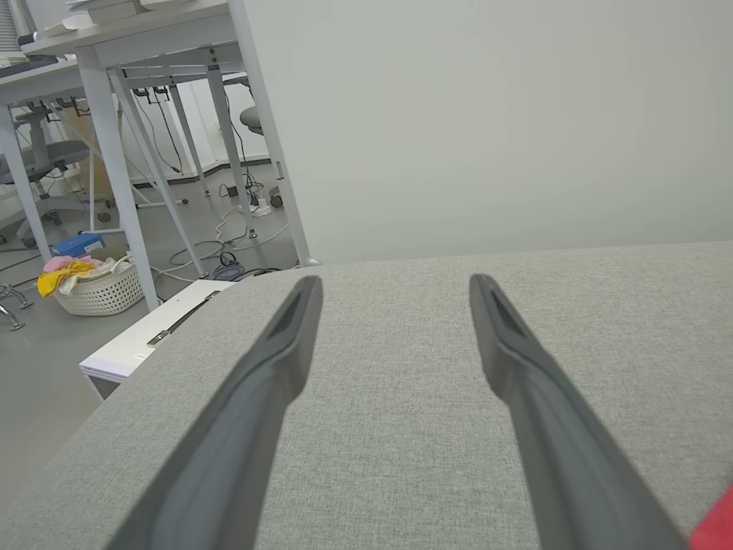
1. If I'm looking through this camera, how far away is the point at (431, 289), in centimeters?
39.6 cm
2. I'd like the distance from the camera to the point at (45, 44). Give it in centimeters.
76.3 cm
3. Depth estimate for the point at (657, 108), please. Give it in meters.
0.520 m
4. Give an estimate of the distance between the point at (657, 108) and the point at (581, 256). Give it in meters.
0.313 m
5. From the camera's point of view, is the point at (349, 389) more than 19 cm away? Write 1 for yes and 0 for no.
1
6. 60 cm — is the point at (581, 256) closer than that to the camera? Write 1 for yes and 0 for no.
1
